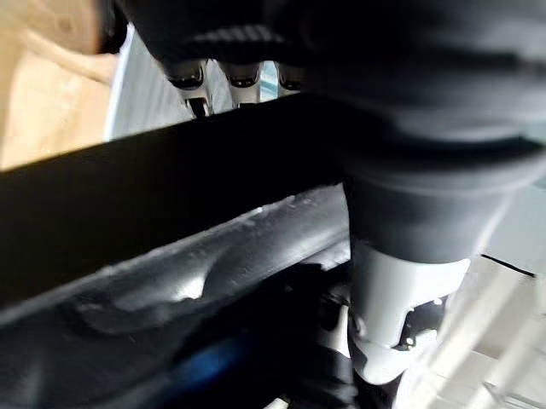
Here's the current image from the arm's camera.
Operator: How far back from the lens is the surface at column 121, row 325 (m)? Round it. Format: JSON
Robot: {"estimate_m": 0.10}
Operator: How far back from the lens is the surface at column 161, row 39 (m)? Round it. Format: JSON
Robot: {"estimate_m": 0.08}
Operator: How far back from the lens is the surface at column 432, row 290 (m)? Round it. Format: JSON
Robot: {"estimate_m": 0.09}
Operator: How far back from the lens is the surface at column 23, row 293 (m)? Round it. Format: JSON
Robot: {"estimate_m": 0.07}
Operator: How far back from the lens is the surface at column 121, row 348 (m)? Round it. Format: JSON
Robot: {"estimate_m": 0.11}
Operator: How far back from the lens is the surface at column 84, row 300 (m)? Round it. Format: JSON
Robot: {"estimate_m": 0.08}
